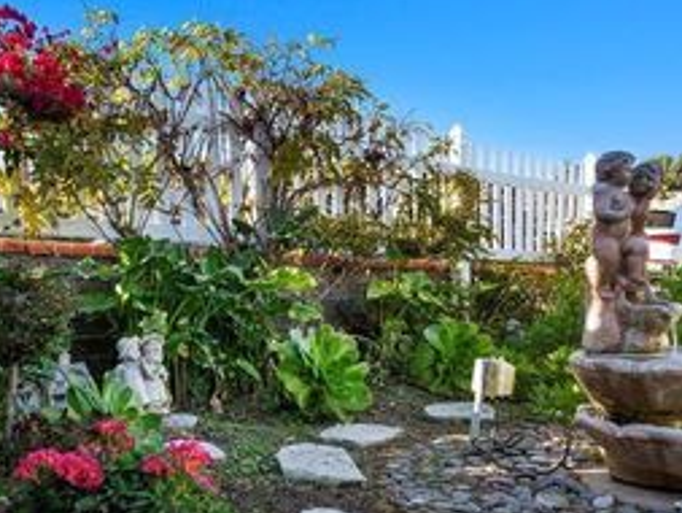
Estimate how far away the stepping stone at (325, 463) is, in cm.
356.2
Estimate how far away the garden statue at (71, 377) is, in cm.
386.3
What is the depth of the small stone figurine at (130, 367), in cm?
414.8
